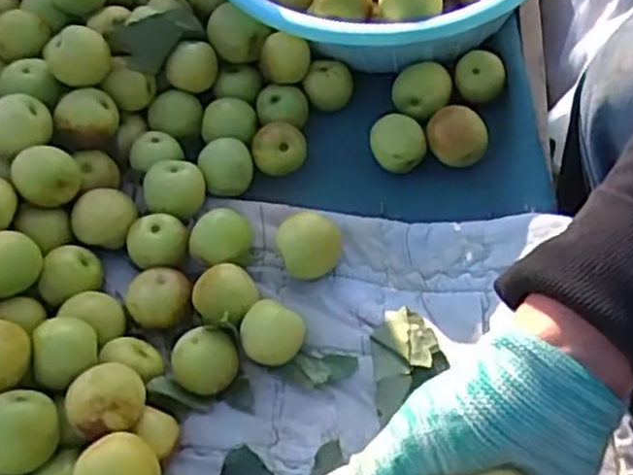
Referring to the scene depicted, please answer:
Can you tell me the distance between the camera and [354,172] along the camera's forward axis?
50.6 cm

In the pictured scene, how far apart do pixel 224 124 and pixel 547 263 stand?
0.268 meters

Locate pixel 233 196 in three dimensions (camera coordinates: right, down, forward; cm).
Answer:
(-5.2, -2.7, 50.5)

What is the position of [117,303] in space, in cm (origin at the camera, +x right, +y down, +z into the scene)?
(-11.0, 3.6, 45.6)

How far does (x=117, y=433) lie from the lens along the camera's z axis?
0.388m

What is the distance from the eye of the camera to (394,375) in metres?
0.424

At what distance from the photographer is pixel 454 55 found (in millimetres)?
531

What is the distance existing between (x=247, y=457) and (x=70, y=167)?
20.0 cm

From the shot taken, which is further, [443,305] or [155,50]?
[155,50]

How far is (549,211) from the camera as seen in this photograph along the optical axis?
0.445 meters

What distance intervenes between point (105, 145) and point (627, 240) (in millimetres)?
333

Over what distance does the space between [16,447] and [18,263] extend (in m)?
0.106

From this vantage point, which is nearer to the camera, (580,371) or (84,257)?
(580,371)

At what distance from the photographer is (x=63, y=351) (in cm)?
41.4

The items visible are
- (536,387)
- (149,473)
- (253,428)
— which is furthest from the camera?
(253,428)

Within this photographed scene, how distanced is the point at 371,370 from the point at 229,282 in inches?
3.68

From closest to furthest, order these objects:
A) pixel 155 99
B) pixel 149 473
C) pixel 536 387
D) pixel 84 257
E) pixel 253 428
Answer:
pixel 536 387 < pixel 149 473 < pixel 253 428 < pixel 84 257 < pixel 155 99

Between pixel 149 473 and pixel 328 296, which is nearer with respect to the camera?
pixel 149 473

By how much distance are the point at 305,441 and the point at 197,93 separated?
245 mm

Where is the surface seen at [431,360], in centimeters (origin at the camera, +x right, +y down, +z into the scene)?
(6.2, 6.6, 41.9)

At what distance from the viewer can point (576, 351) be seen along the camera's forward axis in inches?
11.86

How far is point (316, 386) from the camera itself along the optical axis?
0.433 m

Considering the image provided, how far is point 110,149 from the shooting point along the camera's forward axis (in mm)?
508
